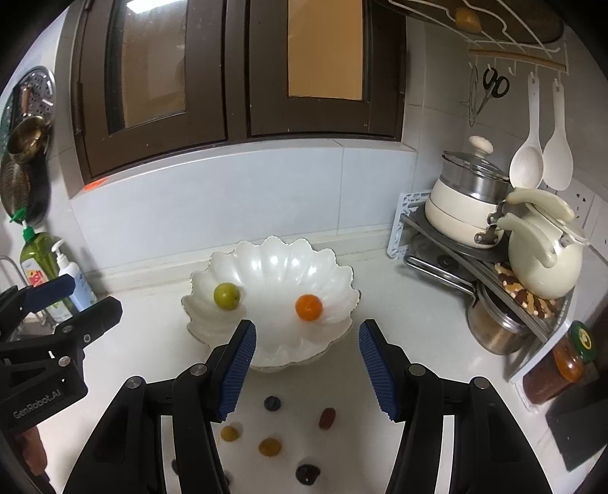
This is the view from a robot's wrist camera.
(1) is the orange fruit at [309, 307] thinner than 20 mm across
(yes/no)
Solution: no
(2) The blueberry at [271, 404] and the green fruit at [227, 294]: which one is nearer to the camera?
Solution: blueberry
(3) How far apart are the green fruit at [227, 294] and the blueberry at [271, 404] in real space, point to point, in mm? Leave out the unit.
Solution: 195
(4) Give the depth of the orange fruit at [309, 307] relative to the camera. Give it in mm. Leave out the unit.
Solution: 370
